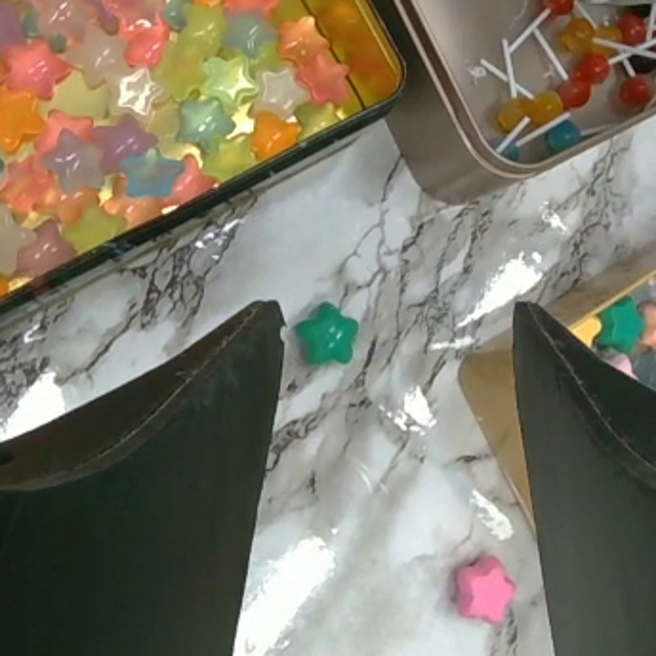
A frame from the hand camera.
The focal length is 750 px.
With the photo rotated by one half turn, is the green star at [327, 332] to the left or right of the pink star at [483, 584]?
(a) left
(b) right
(b)
From this camera angle, which side of the green star at [327, 332] should you search to find the pink star at [483, 584]: right or left?
(a) right
(b) left
(a)
